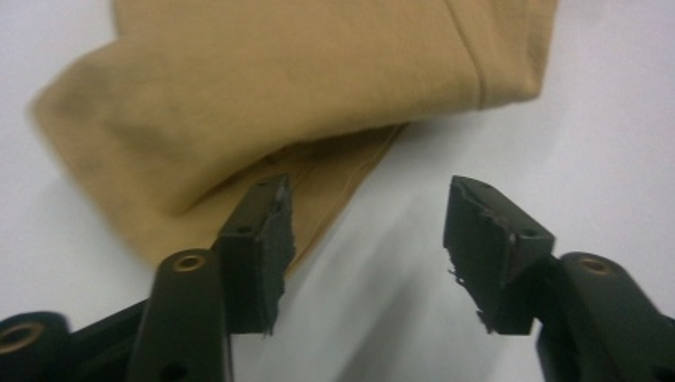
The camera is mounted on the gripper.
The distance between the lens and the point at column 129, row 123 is 11.0 cm.
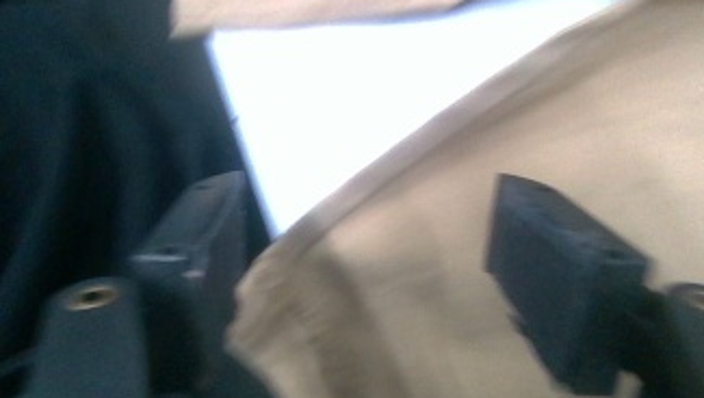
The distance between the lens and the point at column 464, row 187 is 16.2 cm.
